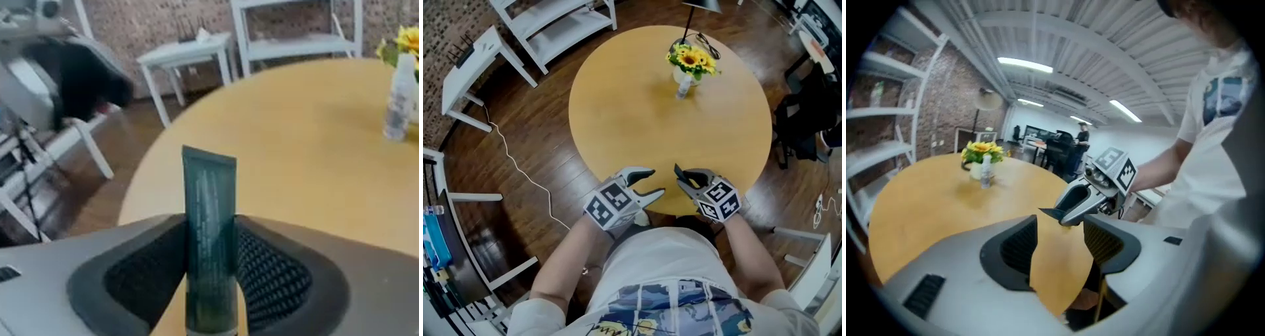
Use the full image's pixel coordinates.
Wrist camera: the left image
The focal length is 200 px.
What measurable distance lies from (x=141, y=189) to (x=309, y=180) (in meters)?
0.27

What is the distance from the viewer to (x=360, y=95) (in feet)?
1.28

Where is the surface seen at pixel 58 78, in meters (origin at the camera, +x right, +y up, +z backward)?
(-0.146, 0.077, -0.151)

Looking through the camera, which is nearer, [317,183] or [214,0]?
[317,183]

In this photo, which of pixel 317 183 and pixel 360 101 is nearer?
pixel 317 183

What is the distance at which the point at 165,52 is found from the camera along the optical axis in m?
1.62

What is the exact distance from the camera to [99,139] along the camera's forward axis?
2.28 metres

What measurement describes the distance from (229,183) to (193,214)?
0.089ft

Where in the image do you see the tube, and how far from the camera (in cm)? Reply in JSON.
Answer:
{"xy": [211, 222], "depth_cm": 11.5}

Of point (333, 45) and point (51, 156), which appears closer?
point (333, 45)

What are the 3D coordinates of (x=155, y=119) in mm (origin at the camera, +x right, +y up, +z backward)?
(-663, 567, -2317)

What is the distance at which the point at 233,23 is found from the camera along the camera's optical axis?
1756 millimetres

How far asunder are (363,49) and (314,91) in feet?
6.78

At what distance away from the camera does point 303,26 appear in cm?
160.1

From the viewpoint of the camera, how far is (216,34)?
172.6cm

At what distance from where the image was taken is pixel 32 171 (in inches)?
74.83

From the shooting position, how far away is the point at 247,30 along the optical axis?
5.875 ft

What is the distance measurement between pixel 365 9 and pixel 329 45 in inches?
33.71
